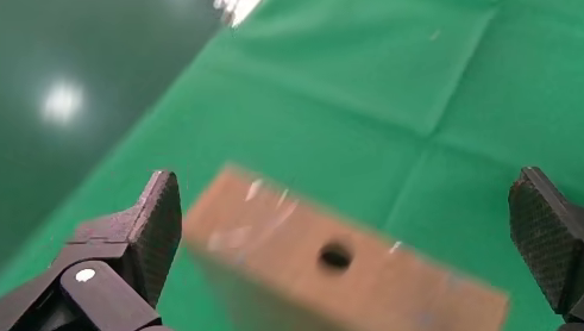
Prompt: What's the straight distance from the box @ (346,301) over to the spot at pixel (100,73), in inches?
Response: Close to 20.5 inches.

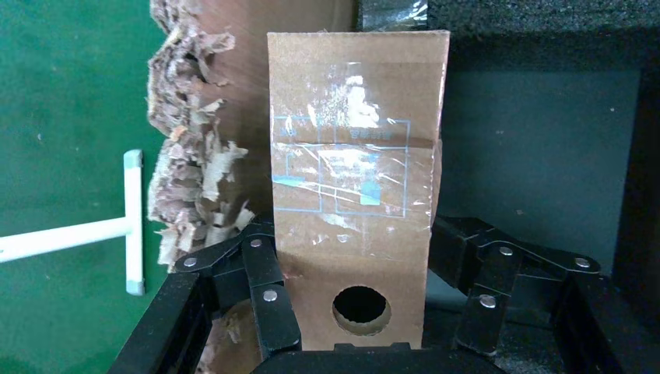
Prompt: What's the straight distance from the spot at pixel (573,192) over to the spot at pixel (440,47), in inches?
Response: Close to 11.5 inches.

